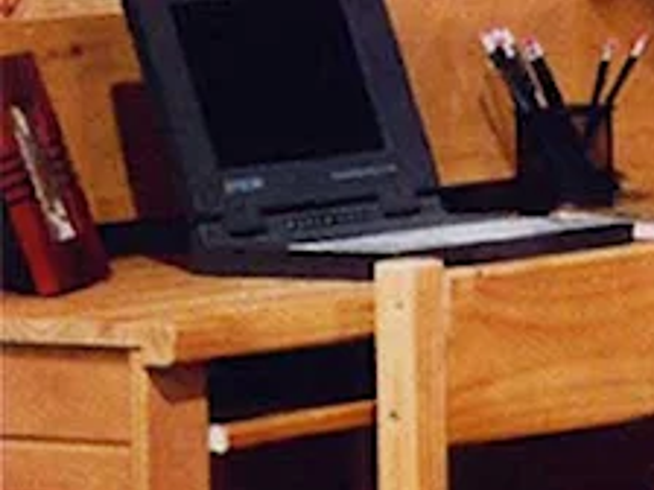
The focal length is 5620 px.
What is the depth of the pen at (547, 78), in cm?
489.6
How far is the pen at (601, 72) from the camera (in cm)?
502.0
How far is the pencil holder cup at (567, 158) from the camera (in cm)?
494.5
